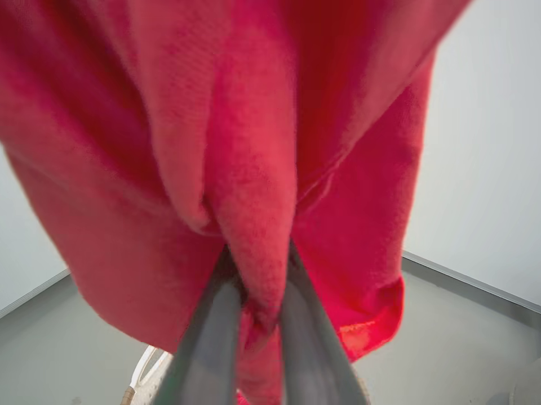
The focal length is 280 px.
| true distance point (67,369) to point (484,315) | 89.0 centimetres. |
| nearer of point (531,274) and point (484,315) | Point (531,274). |
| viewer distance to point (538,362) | 40.1 centimetres. |
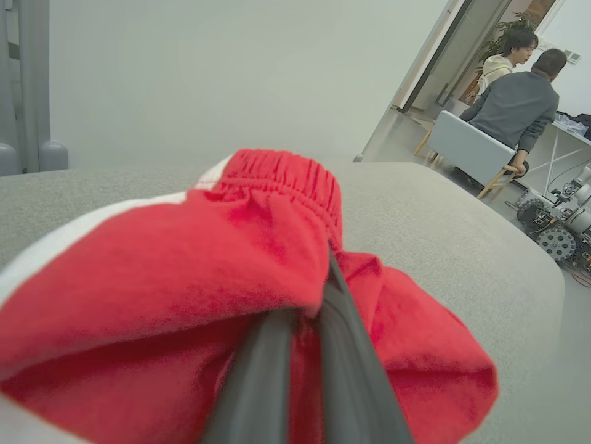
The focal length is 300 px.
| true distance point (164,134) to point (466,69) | 458.4 centimetres. |
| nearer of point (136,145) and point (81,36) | Point (81,36). |
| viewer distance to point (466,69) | 396.2 centimetres. |
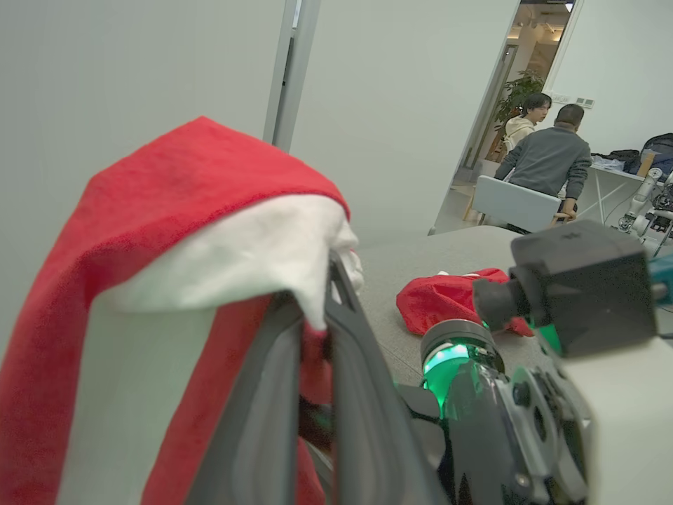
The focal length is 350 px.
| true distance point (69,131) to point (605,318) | 63.2 centimetres. |
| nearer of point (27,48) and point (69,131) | Point (27,48). |
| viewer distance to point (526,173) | 287.1 centimetres. |
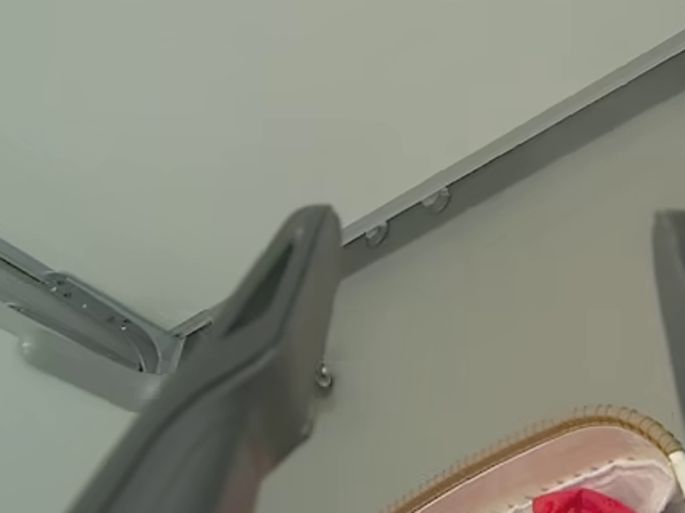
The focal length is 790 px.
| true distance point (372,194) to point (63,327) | 38.5 centimetres. |
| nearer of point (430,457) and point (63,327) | Point (430,457). |
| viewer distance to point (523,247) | 79.0 centimetres. |
